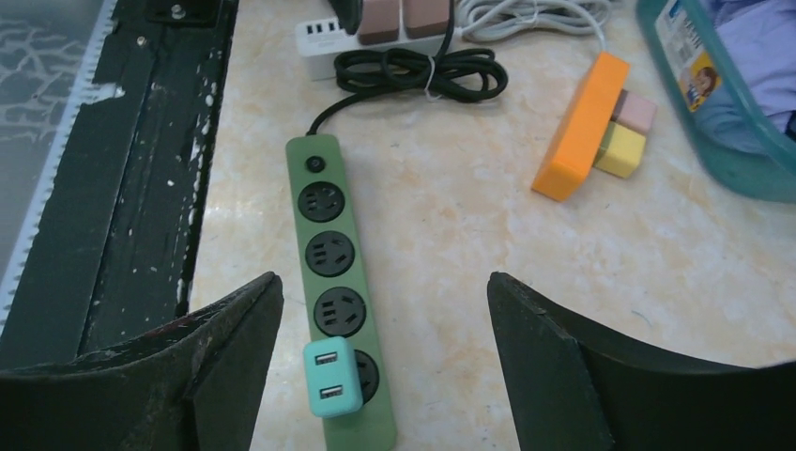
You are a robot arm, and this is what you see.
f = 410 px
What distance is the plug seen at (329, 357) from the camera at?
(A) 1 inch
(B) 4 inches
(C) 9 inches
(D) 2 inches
(C)
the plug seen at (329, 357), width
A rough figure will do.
1 inch.
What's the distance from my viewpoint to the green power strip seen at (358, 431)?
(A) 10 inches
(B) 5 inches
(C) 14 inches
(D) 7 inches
(A)
